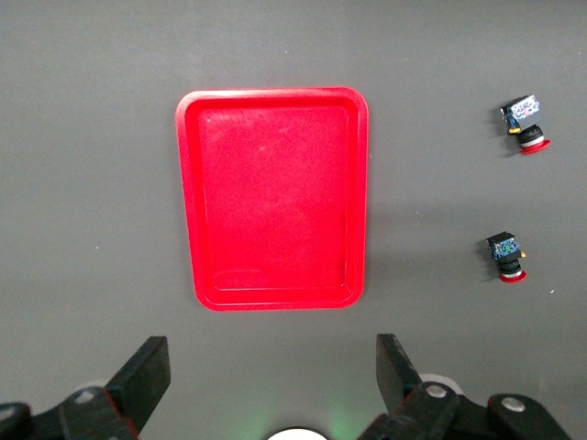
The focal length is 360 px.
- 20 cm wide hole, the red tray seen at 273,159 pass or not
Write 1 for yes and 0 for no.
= 0
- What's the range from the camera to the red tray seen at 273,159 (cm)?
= 52.7
